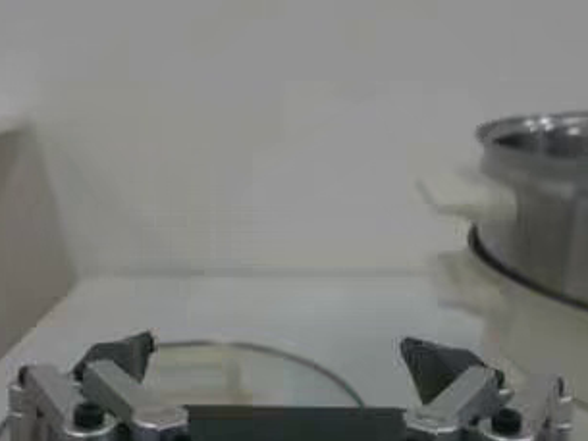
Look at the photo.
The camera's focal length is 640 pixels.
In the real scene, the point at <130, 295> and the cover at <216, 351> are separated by 192 mm, point to point.
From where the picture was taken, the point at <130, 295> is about 715 mm away.
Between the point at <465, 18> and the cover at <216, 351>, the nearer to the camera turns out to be the cover at <216, 351>.
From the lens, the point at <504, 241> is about 372 mm away.
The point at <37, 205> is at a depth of 776 mm.
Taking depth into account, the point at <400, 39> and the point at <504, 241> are 389 mm apart.
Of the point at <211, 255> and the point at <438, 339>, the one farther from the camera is the point at <211, 255>.
